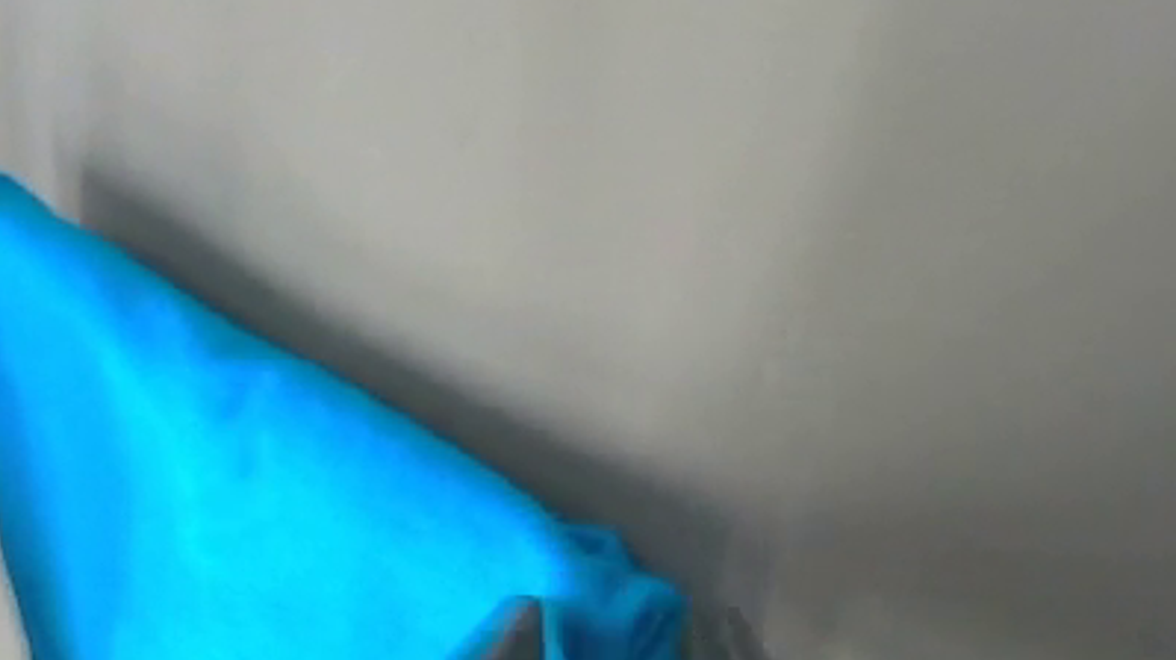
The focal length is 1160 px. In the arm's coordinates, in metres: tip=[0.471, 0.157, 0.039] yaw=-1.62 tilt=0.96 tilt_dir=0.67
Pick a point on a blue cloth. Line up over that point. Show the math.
Blue cloth: at (234, 514)
Going straight down, the gripper lands at: (616, 620)
Gap right in the picture ≈ -0.087 m
Gap up in the picture ≈ -0.001 m
Picture right, in the arm's axes = (cos(yaw), sin(yaw)) = (cos(-1.62), sin(-1.62)) = (-0.049, -0.999)
Picture up, in the arm's axes = (-sin(yaw), cos(yaw)) = (0.999, -0.049)
Move = gap right × picture right + gap up × picture up = -0.087 × (-0.049, -0.999) + (-0.001) × (0.999, -0.049) = (0.003, 0.087) m
New position = tip + move = (0.471, 0.157) + (0.003, 0.087) = (0.474, 0.244) m
Distance to move = √(0.003² + 0.087²) = 0.087 m
Lined up before the move (within 0.02 m)? 0.087 ≥ 0.02, so no
